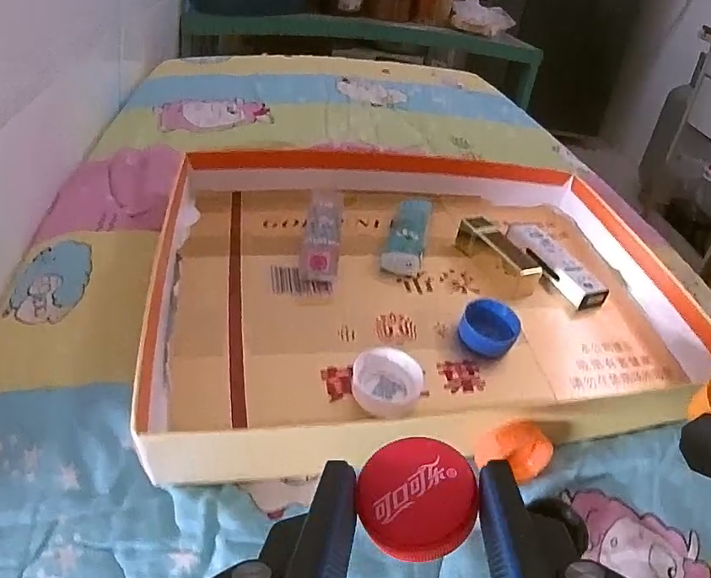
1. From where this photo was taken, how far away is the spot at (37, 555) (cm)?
14.3 cm
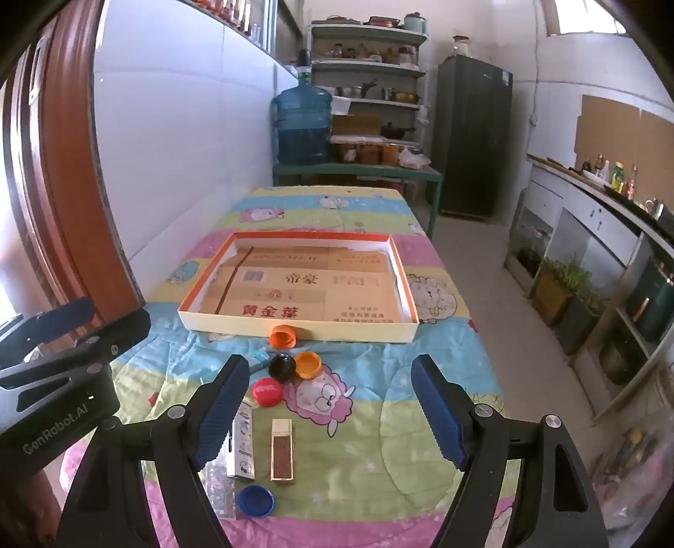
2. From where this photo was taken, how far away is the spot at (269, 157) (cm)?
101.4 cm
